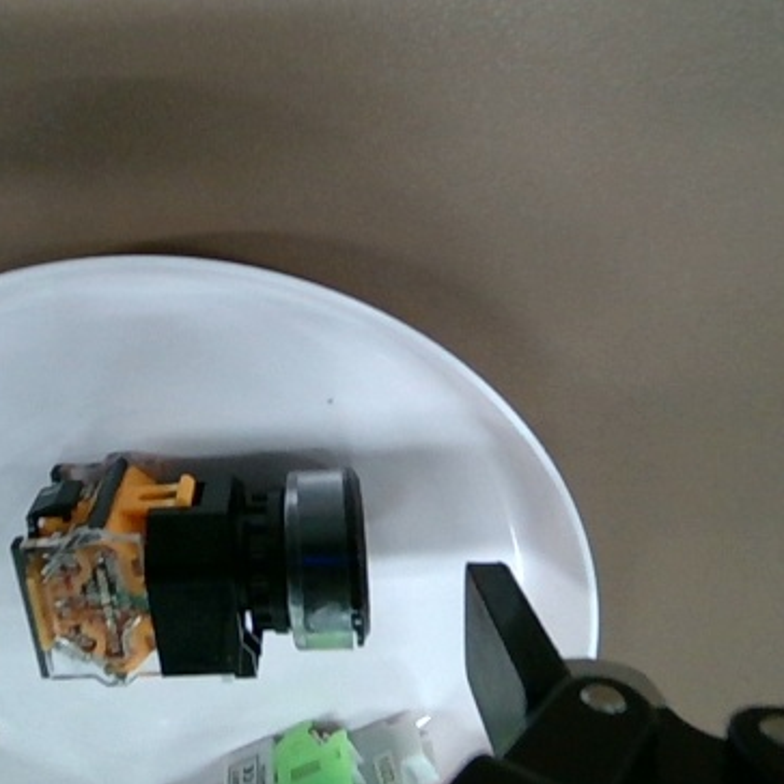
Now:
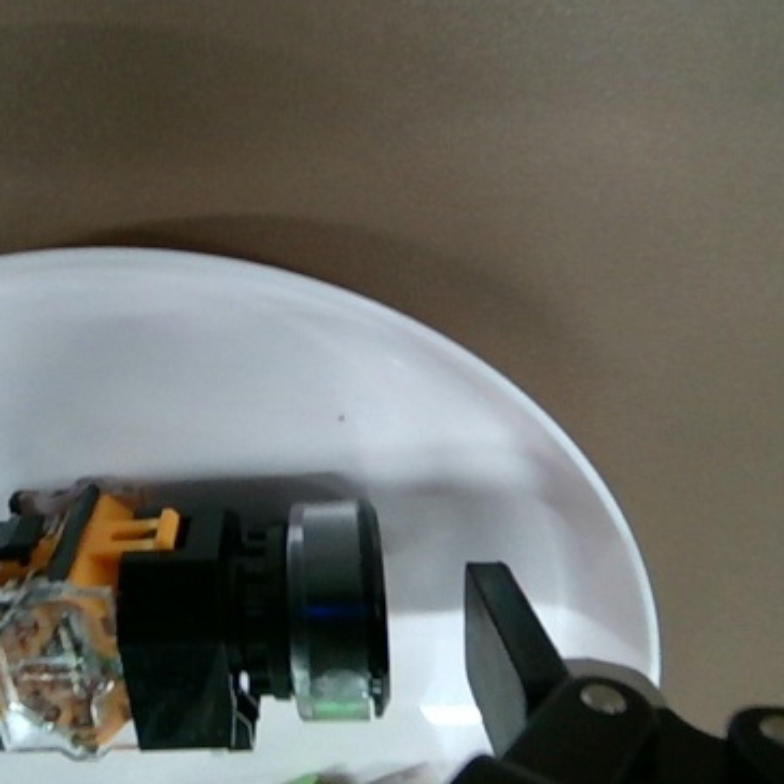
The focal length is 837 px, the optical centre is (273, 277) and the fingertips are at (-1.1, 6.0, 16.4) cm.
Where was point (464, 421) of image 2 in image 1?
[433, 402]
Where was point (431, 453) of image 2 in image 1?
[405, 429]
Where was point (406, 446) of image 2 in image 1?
[383, 424]
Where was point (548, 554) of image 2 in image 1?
[501, 511]
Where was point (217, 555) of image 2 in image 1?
[226, 511]
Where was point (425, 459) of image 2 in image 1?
[400, 434]
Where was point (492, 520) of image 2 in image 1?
[454, 483]
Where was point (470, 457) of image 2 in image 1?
[438, 433]
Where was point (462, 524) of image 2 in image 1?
[429, 486]
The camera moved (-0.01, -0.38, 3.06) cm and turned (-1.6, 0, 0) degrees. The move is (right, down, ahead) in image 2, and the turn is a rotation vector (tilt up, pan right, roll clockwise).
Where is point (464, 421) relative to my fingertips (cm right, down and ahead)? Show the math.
In image 1: (433, 402)
Lens distortion: small
Corrected for the turn = (433, 402) rotated by (1.6, 0, 0) degrees = (432, 378)
Shift in y = 378 - 421 = -43 px
Pixels from centre = 378 - 277 = 101 px
Depth = (focal length · move down - pixels from centre · move ahead) / shift = (837 · (-0.38) - 101 · 3.06) / (-43) = (-318.06 - 309.06) / (-43) = -627.12 / (-43) = 14.6 cm
Right of the camera = (x - centre x) · depth / focal length = (464 - 273) · 14.6 / 837 = 3.3 cm
Down from the camera = (y - centre y) · depth / focal length = (421 - 277) · 14.6 / 837 = 2.5 cm
Offset = (right, down, depth) - fingertips = (3.3, 2.5, 14.6) - (-1.1, 6.0, 16.4) = (4.4, -3.5, -1.8) cm
Would the fingertips close on that exact spot? no
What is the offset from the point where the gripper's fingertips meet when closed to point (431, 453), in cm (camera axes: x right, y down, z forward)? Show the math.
In image 1: (405, 429)
Lens distortion: small
Corrected for the turn = (405, 429) rotated by (1.6, 0, 0) degrees = (404, 405)
Shift in y = 405 - 453 = -48 px
Pixels from centre = 405 - 277 = 128 px
Depth = (focal length · move down - pixels from centre · move ahead) / shift = (837 · (-0.38) - 128 · 3.06) / (-48) = (-318.06 - 391.68) / (-48) = -709.74 / (-48) = 14.8 cm
Right of the camera = (x - centre x) · depth / focal length = (431 - 273) · 14.8 / 837 = 2.8 cm
Down from the camera = (y - centre y) · depth / focal length = (453 - 277) · 14.8 / 837 = 3.1 cm
Offset = (right, down, depth) - fingertips = (2.8, 3.1, 14.8) - (-1.1, 6.0, 16.4) = (3.9, -2.9, -1.6) cm
Would the fingertips close on that exact spot? no
